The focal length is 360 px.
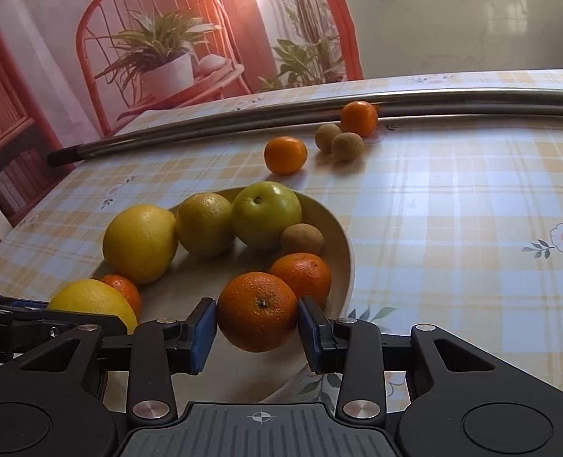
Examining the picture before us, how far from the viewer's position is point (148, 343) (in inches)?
3.25

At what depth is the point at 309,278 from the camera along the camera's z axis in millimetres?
188

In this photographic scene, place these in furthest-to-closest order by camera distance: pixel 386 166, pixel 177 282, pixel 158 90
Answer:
pixel 158 90
pixel 386 166
pixel 177 282

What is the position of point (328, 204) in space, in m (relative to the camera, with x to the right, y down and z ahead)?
(0.038, -0.019, 0.283)

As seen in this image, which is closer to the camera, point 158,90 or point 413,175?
point 413,175

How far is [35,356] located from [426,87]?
0.47 m

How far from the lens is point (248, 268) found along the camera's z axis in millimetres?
245

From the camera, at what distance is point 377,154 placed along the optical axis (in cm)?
31.8

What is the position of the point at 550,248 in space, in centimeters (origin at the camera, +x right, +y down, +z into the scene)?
(17.2, 1.4, 18.1)

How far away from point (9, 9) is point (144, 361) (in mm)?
842

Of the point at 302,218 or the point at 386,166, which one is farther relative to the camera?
the point at 386,166

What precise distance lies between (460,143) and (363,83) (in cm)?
23.0

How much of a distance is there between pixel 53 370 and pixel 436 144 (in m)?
0.33

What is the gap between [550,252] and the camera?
0.18 metres

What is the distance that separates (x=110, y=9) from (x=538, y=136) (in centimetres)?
84.5

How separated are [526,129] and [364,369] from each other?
0.33m

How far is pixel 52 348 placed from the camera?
7.1 centimetres

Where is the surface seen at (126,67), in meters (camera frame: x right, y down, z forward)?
(-0.362, -0.381, 0.725)

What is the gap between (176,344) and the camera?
0.09 m

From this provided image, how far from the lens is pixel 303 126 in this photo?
0.40 metres

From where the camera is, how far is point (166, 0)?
28.14 inches

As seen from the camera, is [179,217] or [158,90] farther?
[158,90]

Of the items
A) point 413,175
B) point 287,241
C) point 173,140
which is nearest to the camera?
point 287,241
